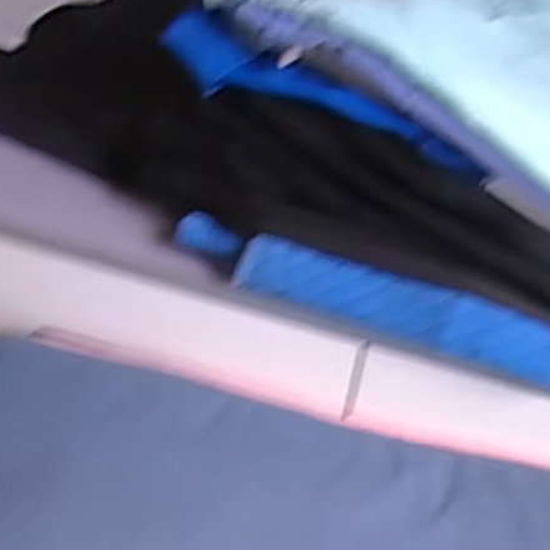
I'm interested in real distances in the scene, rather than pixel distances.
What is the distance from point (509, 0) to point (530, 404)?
0.276 metres

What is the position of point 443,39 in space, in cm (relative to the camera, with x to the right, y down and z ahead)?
(9.9, -13.5, 42.1)

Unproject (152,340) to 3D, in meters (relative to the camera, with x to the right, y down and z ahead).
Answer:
(-0.094, 0.053, 0.550)

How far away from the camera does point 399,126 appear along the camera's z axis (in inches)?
17.10

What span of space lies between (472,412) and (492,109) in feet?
0.657

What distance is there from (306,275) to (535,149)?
159 millimetres

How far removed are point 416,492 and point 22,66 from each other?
49.2 centimetres

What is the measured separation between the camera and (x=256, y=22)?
1.430 feet

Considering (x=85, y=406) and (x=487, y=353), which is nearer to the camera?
(x=487, y=353)

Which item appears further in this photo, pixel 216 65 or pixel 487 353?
pixel 216 65

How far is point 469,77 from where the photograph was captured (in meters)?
0.418

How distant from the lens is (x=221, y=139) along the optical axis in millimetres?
483

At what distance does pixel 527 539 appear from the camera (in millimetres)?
433

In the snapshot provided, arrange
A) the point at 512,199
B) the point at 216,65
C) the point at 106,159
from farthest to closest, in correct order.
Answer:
the point at 106,159
the point at 216,65
the point at 512,199

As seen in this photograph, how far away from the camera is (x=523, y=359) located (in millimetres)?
417

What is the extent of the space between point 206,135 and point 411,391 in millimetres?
225

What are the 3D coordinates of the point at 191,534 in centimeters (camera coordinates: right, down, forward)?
(-5.3, 16.4, 42.9)

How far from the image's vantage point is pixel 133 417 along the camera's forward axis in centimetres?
48.3

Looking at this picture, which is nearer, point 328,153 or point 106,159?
point 328,153

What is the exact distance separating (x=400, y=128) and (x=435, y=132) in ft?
0.075

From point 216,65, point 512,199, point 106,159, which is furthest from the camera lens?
point 106,159

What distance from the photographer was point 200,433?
0.481 metres

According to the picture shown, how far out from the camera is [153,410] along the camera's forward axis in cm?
49.1
